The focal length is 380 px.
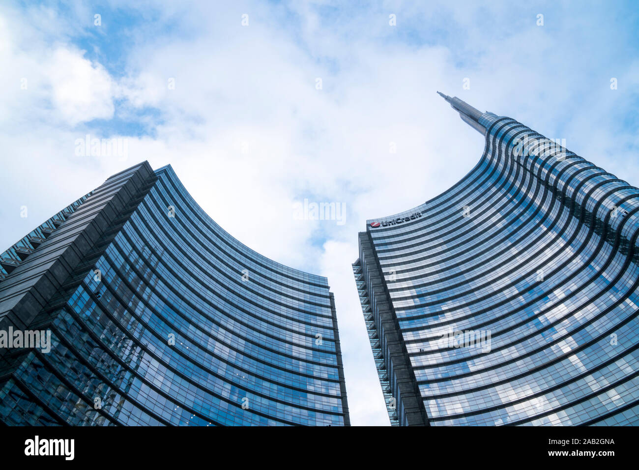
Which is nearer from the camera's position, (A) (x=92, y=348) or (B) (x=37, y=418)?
(B) (x=37, y=418)

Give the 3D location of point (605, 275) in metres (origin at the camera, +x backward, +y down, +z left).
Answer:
(-66.81, 7.06, -50.47)

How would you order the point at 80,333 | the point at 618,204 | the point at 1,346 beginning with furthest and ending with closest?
the point at 618,204 → the point at 80,333 → the point at 1,346

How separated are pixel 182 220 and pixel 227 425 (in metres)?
41.4

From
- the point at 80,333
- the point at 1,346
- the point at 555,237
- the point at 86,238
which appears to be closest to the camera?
the point at 1,346

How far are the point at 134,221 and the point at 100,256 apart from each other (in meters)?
12.0

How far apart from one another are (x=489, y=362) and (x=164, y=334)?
56574 millimetres

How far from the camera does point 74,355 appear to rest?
130 feet

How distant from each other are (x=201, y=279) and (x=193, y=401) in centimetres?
2466

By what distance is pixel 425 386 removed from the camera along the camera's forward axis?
68.9 meters

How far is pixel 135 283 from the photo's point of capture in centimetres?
5478

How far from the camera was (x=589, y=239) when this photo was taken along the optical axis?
236 feet

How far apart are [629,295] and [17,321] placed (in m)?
83.3

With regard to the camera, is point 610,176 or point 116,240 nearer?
point 116,240

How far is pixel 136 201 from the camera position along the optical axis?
208 feet

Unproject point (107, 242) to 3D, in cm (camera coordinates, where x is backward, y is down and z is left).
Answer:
(-5134, 103, 2873)

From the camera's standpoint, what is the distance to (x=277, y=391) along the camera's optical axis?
63.8 m

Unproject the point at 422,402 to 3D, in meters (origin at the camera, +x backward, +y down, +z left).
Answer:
(-66.38, 29.40, -18.12)

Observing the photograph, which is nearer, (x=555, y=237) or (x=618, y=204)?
(x=618, y=204)

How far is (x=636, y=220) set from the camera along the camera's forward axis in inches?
2408

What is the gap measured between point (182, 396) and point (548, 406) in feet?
181

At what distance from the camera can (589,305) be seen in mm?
66312

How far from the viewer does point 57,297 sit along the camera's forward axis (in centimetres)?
4150
